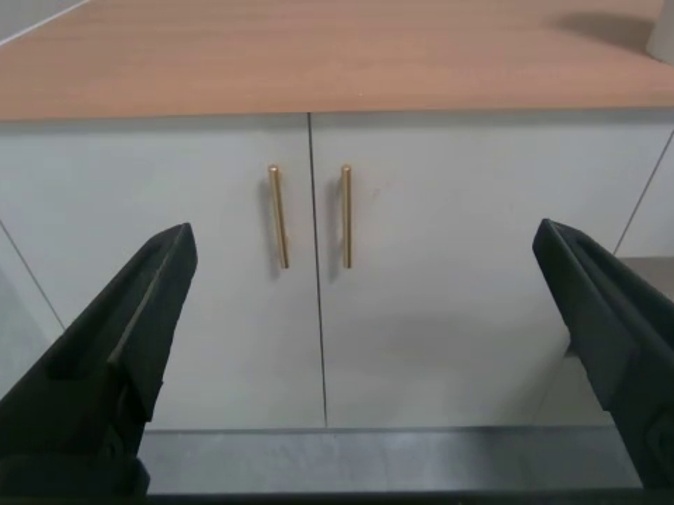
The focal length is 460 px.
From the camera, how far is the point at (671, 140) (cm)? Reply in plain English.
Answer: Looking through the camera, the point at (671, 140) is about 51.2cm away.
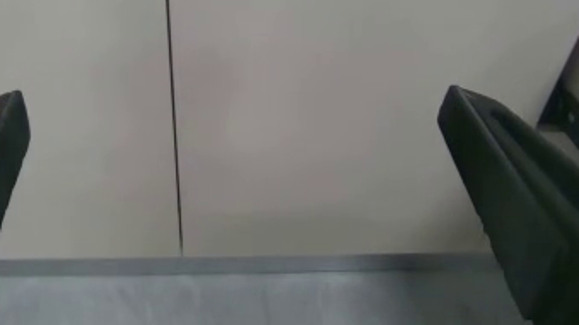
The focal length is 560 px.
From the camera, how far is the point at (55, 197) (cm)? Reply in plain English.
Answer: Looking through the camera, the point at (55, 197) is about 64.8cm away.
